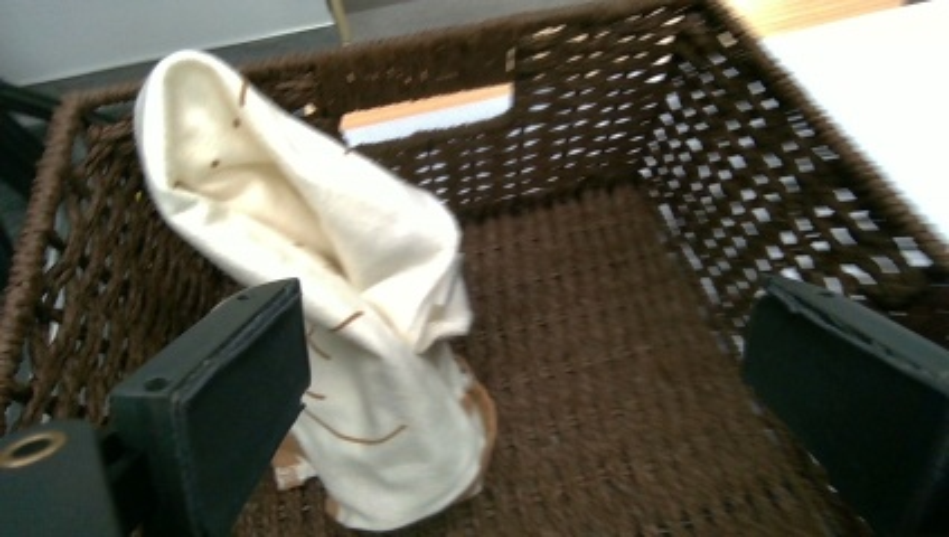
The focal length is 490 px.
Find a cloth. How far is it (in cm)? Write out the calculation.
Location: (287, 206)
Opposite edges: (247, 81), (436, 511)
Size in the image = √((436 - 247)² + (511 - 81)²) = 470 px
Real size ≈ 15.9 cm
Depth = focal length · real size / size in the image = 490 · 15.9 / 470 = 16.6 cm
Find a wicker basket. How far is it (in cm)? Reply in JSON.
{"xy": [661, 182], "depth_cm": 27.6}
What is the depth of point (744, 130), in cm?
20.1
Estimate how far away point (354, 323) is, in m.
0.147
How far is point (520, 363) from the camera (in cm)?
24.3
